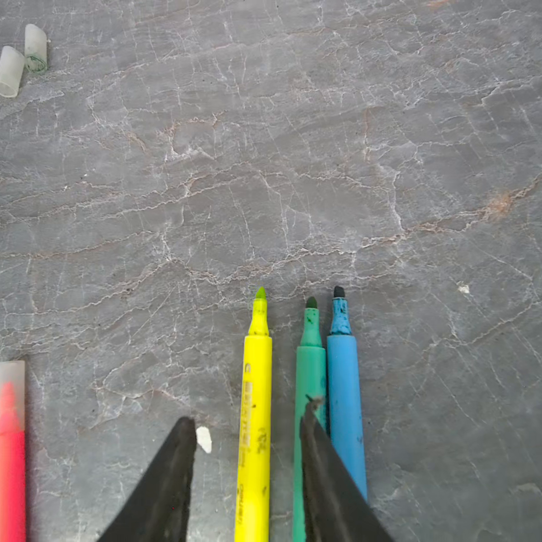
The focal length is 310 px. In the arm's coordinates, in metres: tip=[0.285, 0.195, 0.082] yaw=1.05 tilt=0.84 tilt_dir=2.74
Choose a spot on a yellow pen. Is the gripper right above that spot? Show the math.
Yellow pen: pixel (257, 422)
Going straight down, the gripper lands at: (256, 417)
Gap right in the picture ≈ 0.001 m
Gap up in the picture ≈ -0.003 m
Picture right, in the arm's axes = (cos(yaw), sin(yaw)) = (cos(1.05), sin(1.05)) = (0.498, 0.867)
Picture up, in the arm's axes = (-sin(yaw), cos(yaw)) = (-0.867, 0.498)
Move = gap right × picture right + gap up × picture up = 0.001 × (0.498, 0.867) + (-0.003) × (-0.867, 0.498) = (0.003, -0.001) m
Goal = tip + move = (0.285, 0.195) + (0.003, -0.001) = (0.288, 0.194) m
Length of the move = √(0.003² + (-0.001)²) = 0.003 m
Lined up (within 0.02 m)? 0.003 < 0.02, so yes
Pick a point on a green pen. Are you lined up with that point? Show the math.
Green pen: pixel (309, 366)
Going straight down, the gripper lands at: (256, 417)
Gap right in the picture ≈ 0.027 m
Gap up in the picture ≈ 0.021 m
Picture right, in the arm's axes = (cos(yaw), sin(yaw)) = (cos(1.05), sin(1.05)) = (0.498, 0.867)
Picture up, in the arm's axes = (-sin(yaw), cos(yaw)) = (-0.867, 0.498)
Move = gap right × picture right + gap up × picture up = 0.027 × (0.498, 0.867) + 0.021 × (-0.867, 0.498) = (-0.005, 0.034) m
Goal = tip + move = (0.285, 0.195) + (-0.005, 0.034) = (0.280, 0.229) m
Length of the move = √((-0.005)² + 0.034²) = 0.034 m
Lined up (within 0.02 m)? 0.034 ≥ 0.02, so no
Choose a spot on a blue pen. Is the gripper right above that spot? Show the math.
Blue pen: pixel (343, 399)
Going straight down, the gripper lands at: (256, 417)
Gap right in the picture ≈ 0.041 m
Gap up in the picture ≈ 0.006 m
Picture right, in the arm's axes = (cos(yaw), sin(yaw)) = (cos(1.05), sin(1.05)) = (0.498, 0.867)
Picture up, in the arm's axes = (-sin(yaw), cos(yaw)) = (-0.867, 0.498)
Move = gap right × picture right + gap up × picture up = 0.041 × (0.498, 0.867) + 0.006 × (-0.867, 0.498) = (0.015, 0.039) m
Goal = tip + move = (0.285, 0.195) + (0.015, 0.039) = (0.300, 0.234) m
Length of the move = √(0.015² + 0.039²) = 0.042 m
Lined up (within 0.02 m)? 0.042 ≥ 0.02, so no
